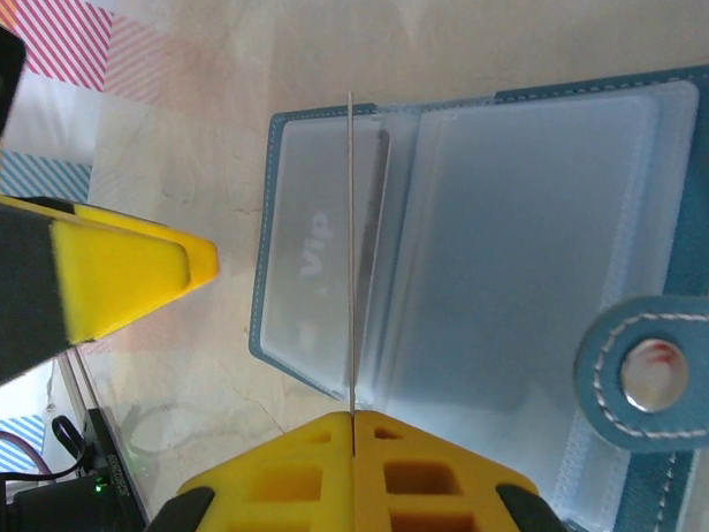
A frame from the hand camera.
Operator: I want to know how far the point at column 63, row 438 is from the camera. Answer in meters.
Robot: Estimated at 0.398 meters.
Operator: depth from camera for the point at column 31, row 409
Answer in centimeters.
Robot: Roughly 59.9 centimeters from the viewpoint.
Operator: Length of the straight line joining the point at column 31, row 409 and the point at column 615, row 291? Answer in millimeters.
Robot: 729 millimeters or so.
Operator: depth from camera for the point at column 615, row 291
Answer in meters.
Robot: It's about 0.098 meters away.
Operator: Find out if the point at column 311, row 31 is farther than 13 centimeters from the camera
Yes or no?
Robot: yes
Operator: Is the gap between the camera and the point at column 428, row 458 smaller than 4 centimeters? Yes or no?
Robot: no
